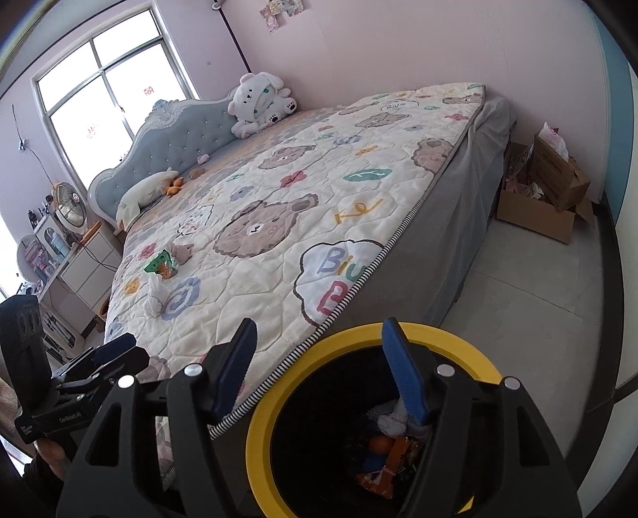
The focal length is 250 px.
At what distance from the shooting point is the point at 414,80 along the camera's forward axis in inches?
44.75

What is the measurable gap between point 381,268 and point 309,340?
0.137 m

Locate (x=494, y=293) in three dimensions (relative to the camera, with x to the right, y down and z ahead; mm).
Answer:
(655, 131, 749)

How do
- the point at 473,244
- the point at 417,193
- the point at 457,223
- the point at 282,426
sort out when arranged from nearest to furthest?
the point at 282,426
the point at 417,193
the point at 457,223
the point at 473,244

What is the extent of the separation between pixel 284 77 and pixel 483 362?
2487 millimetres

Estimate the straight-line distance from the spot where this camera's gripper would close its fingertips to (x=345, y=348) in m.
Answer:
0.152

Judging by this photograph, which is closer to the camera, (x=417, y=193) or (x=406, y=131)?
(x=417, y=193)

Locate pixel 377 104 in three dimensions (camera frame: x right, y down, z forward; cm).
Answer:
(31.1, -83.8, 112.1)

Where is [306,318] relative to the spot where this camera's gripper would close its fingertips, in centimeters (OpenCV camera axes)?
(-1.7, 3.3, 15.3)

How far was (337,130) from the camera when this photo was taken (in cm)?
91.5

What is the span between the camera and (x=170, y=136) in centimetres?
170.9

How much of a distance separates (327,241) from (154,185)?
1813 millimetres

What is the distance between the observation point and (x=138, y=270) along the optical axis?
0.575m

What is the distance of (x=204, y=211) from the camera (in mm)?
707

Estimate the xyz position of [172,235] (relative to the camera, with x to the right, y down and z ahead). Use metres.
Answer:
(-0.466, -0.074, 0.668)

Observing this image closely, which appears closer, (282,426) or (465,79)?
(282,426)

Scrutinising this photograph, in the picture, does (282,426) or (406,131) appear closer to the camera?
(282,426)

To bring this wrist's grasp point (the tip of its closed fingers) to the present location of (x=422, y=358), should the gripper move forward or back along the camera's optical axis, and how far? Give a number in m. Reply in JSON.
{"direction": "back", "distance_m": 0.044}

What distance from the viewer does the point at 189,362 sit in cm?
28.1

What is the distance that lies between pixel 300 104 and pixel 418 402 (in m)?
2.438

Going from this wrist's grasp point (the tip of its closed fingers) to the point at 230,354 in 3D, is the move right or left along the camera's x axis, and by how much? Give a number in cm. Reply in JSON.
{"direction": "left", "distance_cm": 3.9}

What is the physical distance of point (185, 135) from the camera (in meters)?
1.789

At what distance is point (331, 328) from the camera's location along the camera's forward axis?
282 millimetres

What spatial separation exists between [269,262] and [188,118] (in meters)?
2.211

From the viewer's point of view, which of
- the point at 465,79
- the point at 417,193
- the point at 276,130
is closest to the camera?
the point at 417,193

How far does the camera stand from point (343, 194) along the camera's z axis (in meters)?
0.455

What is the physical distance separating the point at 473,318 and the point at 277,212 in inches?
28.87
